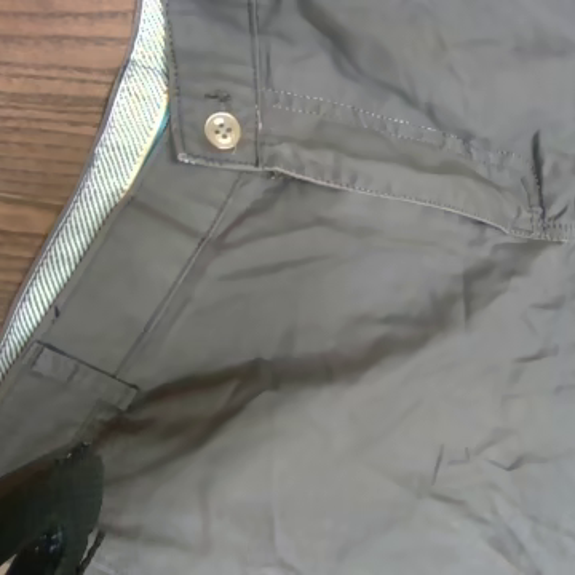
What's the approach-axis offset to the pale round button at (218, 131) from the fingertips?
approx. 0.166 meters
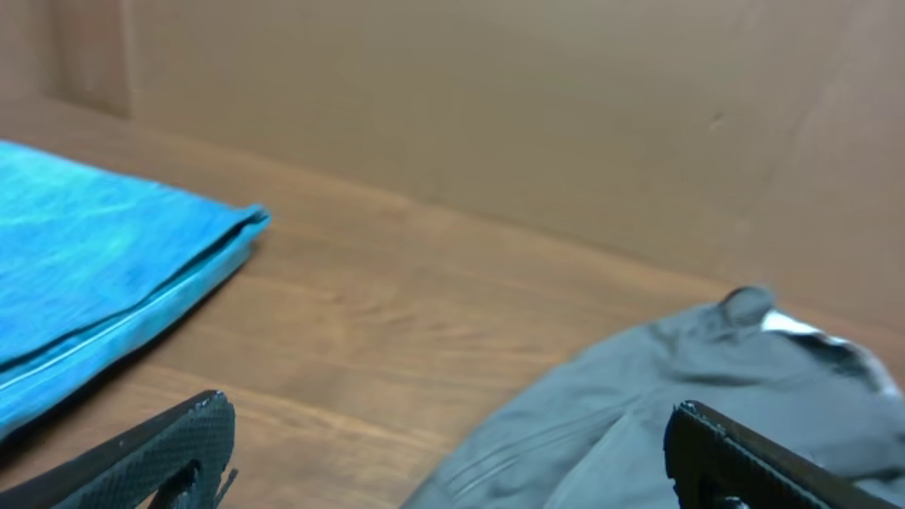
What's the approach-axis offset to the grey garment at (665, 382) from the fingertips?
approx. 0.215 meters
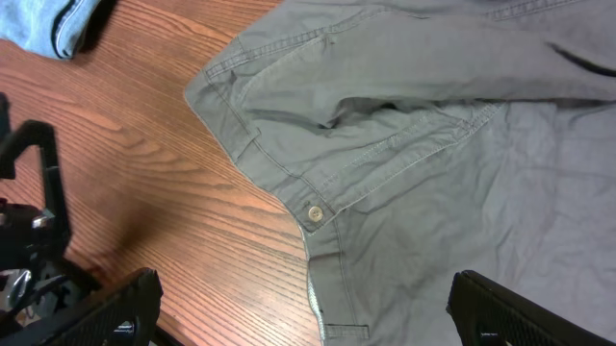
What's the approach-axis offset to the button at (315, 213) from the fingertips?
approx. 0.200 meters
